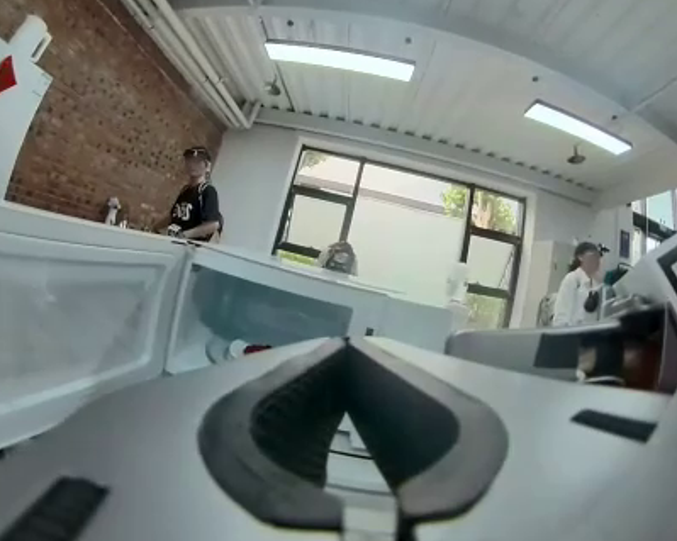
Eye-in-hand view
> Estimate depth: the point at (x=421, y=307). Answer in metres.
0.35 m
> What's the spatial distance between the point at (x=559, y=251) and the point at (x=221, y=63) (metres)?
4.36 m
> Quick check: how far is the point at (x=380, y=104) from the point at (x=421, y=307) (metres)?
2.72 m
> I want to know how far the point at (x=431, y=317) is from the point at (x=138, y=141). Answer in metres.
2.57 m
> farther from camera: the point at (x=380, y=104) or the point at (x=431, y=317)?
the point at (x=380, y=104)
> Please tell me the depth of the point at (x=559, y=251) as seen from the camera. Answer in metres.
2.42 m
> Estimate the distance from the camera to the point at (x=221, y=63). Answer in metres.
2.00 m
